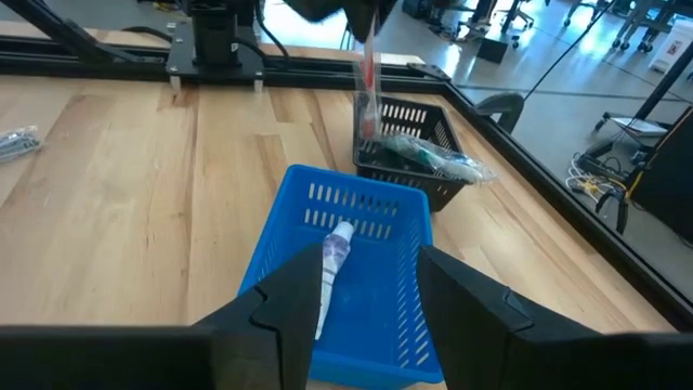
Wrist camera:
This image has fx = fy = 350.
What's the range from the camera to pixel (536, 198)?
Options: 146 millimetres | 245 millimetres | 411 millimetres | 688 millimetres
411 millimetres
How far does the camera sit from pixel (415, 334)?
Options: 113 millimetres | 216 millimetres
216 millimetres
Please estimate how far pixel (197, 367) lies from pixel (415, 334).
Options: 35 millimetres | 63 millimetres | 201 millimetres | 113 millimetres
201 millimetres
Tell me the distance from the viewpoint to pixel (90, 51).
Options: 2965 millimetres | 423 millimetres | 1549 millimetres | 809 millimetres
423 millimetres
For pixel (560, 249) and pixel (197, 367), whose distance to the camera is larger?
Options: pixel (560, 249) | pixel (197, 367)
pixel (560, 249)
Distance, pixel (197, 249) to pixel (536, 198)?
Options: 188 millimetres | 369 millimetres
369 millimetres
